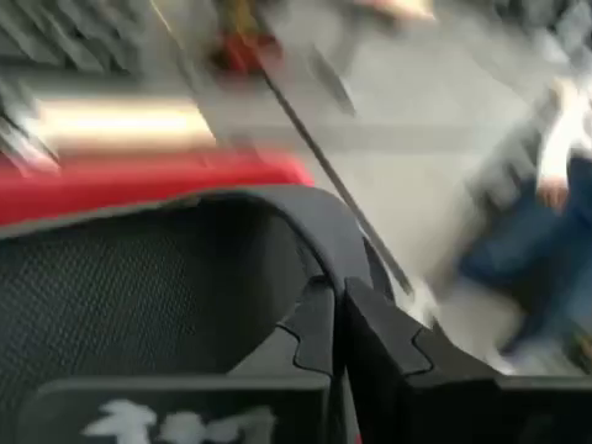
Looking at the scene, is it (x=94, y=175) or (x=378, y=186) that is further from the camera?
(x=378, y=186)

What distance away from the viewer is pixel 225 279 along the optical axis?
0.154m

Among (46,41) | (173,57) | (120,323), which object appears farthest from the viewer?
(173,57)

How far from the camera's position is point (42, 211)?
410 mm

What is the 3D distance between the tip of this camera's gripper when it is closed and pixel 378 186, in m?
2.389

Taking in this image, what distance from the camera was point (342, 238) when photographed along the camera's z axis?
120mm

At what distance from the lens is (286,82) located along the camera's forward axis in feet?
9.271

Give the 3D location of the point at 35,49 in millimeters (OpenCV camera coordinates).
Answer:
(-1194, -787, 1806)

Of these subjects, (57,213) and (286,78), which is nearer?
(57,213)

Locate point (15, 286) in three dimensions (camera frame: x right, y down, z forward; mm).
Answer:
(-92, 21, 130)

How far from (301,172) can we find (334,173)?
1.855 metres

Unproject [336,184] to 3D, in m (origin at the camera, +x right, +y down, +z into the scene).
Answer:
(0.234, -0.220, 2.334)

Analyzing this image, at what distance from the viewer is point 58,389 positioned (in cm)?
3.4

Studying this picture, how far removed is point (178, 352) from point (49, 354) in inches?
1.67

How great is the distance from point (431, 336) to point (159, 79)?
2577 mm

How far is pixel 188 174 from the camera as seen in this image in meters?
0.463

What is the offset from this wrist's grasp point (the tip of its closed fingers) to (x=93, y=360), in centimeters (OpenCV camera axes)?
(-8.2, 3.0, 2.9)

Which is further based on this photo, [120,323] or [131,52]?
[131,52]

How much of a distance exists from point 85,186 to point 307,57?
9.825ft

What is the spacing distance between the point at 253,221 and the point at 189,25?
8.703 feet

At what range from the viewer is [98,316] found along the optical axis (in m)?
0.139

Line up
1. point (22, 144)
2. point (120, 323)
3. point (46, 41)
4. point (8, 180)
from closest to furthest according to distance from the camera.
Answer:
point (120, 323) < point (8, 180) < point (22, 144) < point (46, 41)

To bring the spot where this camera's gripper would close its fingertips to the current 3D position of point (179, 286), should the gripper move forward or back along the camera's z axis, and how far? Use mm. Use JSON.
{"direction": "forward", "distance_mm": 40}

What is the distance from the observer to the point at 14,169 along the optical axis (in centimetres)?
38.7

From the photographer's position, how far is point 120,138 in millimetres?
702

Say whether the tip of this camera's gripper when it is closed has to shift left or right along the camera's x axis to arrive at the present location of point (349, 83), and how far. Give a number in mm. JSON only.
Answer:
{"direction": "right", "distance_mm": 408}

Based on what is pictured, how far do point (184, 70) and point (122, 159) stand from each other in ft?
6.622
